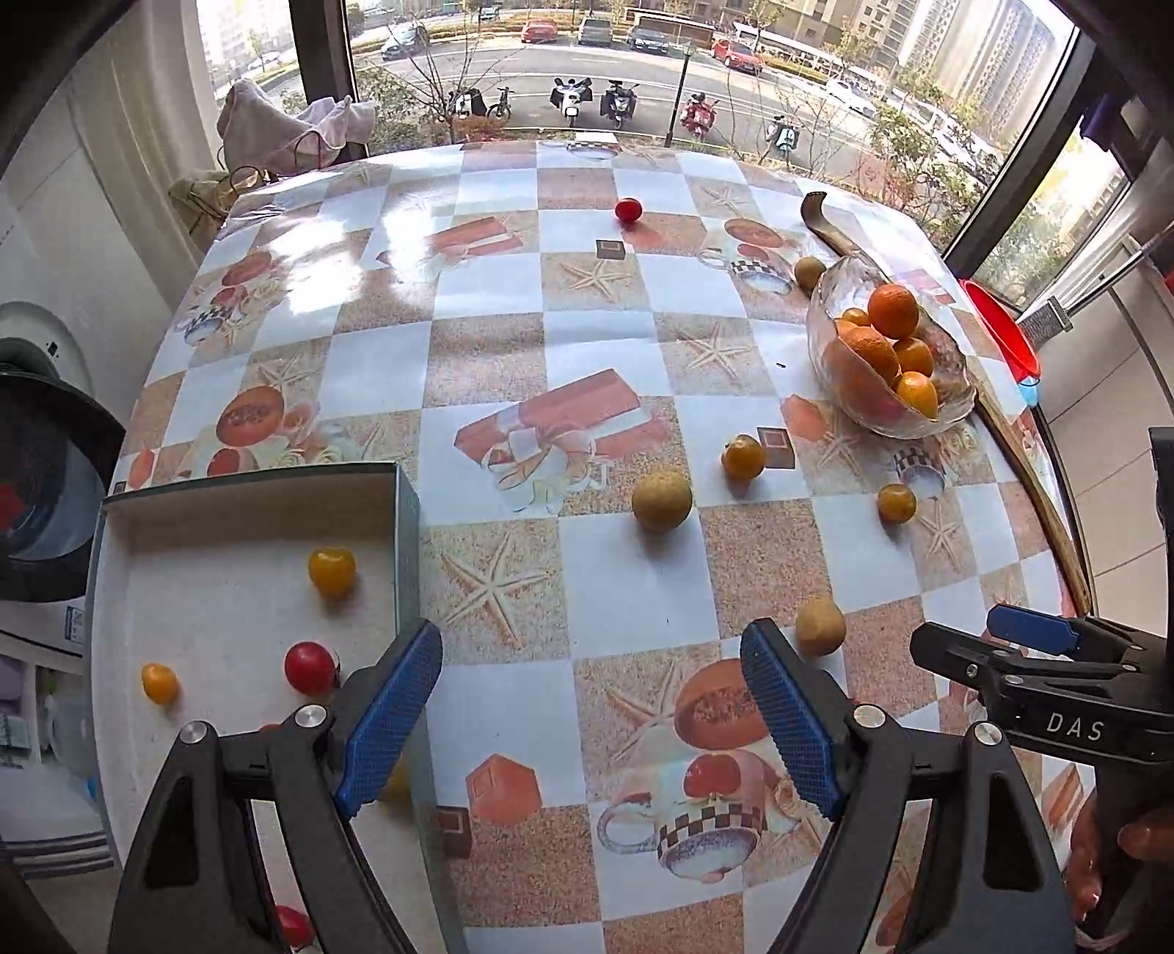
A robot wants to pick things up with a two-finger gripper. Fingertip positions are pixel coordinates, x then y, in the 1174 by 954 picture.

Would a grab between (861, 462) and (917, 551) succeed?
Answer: Yes

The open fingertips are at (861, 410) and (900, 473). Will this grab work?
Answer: No

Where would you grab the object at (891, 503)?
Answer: [[872, 473], [907, 542]]

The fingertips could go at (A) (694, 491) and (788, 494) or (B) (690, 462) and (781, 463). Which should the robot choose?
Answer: B

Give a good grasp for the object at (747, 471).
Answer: [[733, 429], [743, 499]]

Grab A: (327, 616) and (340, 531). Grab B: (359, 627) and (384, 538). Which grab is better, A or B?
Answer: A

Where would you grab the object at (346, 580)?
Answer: [[321, 616], [359, 531]]

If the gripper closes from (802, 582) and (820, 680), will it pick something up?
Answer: Yes

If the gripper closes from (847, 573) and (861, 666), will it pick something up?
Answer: No

